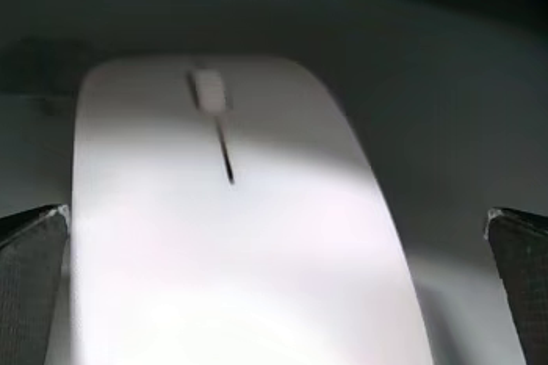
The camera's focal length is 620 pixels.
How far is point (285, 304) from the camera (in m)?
0.09
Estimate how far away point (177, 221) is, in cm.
9.9
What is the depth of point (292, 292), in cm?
9.3
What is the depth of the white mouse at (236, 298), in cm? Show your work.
Physical size ≈ 5.2 cm
Edge pixels: (70, 302), (415, 295)
Apparent size = √((415 − 70)² + (302 − 295)²) = 345 px
Distance = focal length × physical size / apparent size = 620 × 5.2 / 345 = 9.3 cm
